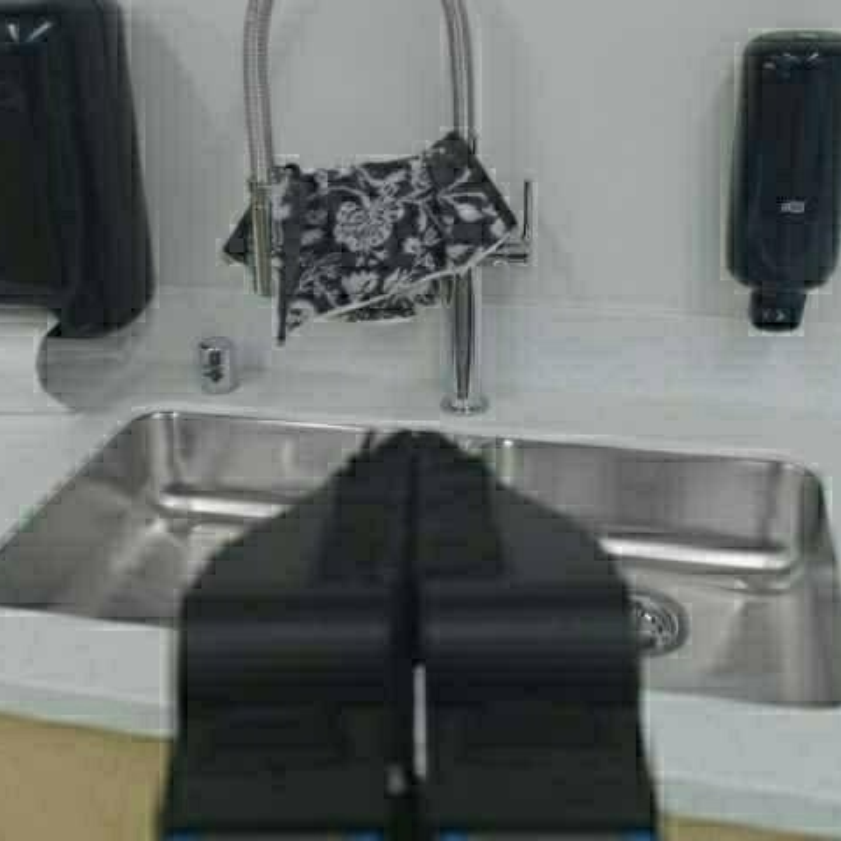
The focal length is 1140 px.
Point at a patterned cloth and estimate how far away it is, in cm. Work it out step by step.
Position in the image: (370, 232)
Edges: (273, 257), (508, 210)
Span in pixels = √((508 - 273)² + (257 - 210)²) = 240 px
Real span ≈ 22.6 cm
Depth = focal length × real span / span in pixels = 1140 × 22.6 / 240 = 107.3 cm
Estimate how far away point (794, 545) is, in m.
1.078
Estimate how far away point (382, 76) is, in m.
1.111
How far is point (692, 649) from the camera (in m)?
1.012
